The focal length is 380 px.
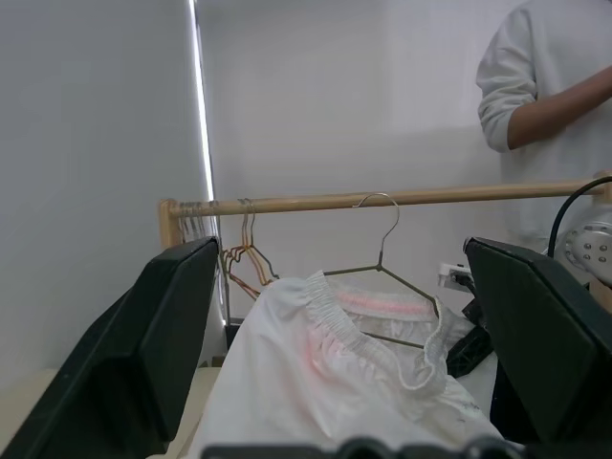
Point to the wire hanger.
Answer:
(380, 267)

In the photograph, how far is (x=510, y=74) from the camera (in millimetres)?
855

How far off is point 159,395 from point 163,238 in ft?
2.371

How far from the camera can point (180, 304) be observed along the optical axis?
7.5 centimetres

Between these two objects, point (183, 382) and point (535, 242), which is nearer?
point (183, 382)

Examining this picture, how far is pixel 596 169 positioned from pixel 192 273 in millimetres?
998

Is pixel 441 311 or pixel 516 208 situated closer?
pixel 441 311

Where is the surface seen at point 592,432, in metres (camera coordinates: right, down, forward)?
(0.050, 0.035, 0.064)

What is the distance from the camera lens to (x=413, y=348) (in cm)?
41.6

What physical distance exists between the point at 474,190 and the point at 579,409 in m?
0.693

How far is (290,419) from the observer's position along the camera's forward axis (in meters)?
0.417

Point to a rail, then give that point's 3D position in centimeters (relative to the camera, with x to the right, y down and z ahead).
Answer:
[382,201], at (14.8, -5.4, 70.8)

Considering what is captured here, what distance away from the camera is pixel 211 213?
0.734 meters

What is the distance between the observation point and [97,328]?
66 mm

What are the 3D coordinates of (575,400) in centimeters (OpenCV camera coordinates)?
(4.8, 3.0, 6.6)

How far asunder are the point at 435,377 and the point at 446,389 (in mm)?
28

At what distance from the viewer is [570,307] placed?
0.067 metres

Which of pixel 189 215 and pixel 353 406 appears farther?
pixel 189 215

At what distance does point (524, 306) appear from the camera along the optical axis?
0.259ft

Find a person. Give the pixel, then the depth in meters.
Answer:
(555,96), 0.794 meters
